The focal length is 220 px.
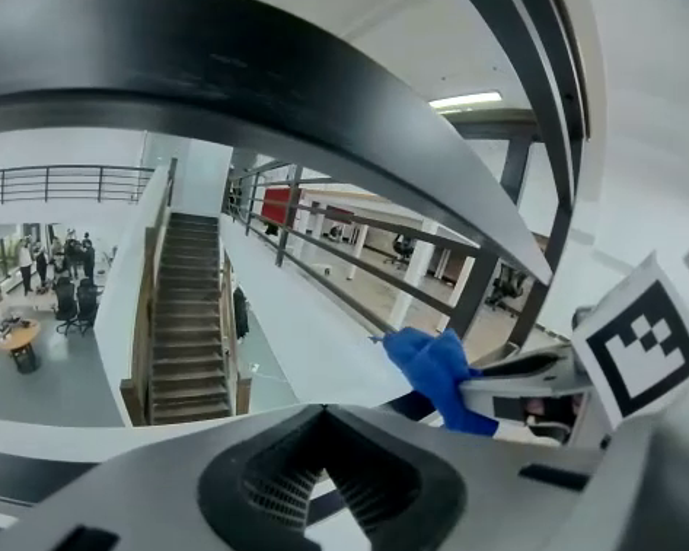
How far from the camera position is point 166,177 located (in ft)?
12.379

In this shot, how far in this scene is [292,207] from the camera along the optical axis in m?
1.590

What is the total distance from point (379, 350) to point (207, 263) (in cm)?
443.1

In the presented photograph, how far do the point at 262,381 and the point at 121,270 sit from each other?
3.266 meters

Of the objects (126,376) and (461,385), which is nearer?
(461,385)

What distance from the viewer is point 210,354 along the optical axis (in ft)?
10.330

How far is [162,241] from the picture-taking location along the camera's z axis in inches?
147.10

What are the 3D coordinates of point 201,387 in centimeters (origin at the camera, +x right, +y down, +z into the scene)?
(-222.4, 174.1, 276.0)

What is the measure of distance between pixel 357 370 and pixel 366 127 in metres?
0.780

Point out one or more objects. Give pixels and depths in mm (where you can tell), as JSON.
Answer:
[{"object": "handrail", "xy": [171, 79]}, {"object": "blue cloth", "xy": [440, 375], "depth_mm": 206}]

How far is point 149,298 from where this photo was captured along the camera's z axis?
112.96 inches

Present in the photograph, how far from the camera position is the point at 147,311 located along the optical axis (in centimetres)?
281.6

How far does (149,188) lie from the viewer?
2722 mm

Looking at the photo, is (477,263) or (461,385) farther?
(477,263)

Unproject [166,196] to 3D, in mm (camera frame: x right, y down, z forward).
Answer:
(-4000, -1921, 3994)

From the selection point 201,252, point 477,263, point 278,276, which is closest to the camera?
point 477,263

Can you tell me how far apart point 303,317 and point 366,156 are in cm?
109.5

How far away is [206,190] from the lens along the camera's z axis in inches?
232.53
